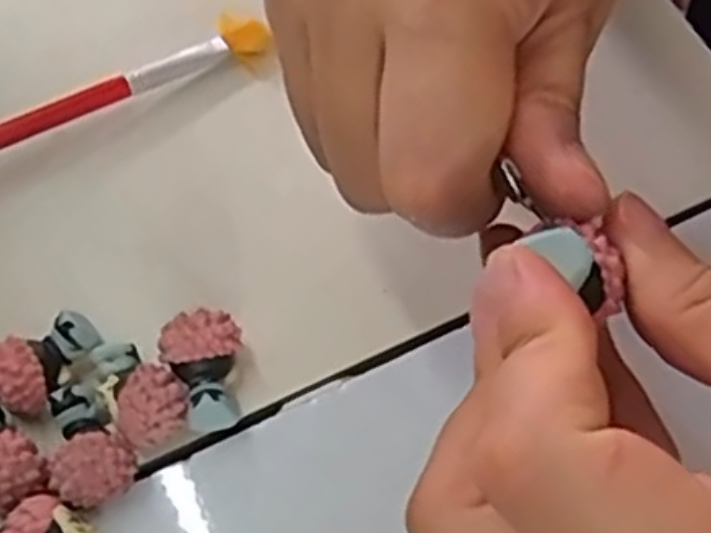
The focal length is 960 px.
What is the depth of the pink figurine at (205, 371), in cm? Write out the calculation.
Opposite edges: (200, 307), (200, 435)
Real size ≈ 3.1 cm
Apparent size = 435 - 307 = 128 px
Distance from the camera = focal length * real size / apparent size = 960 * 3.1 / 128 = 23.2 cm
